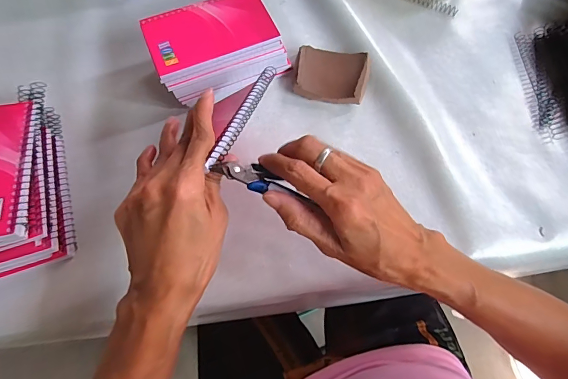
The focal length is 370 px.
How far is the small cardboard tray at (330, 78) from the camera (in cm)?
43.8
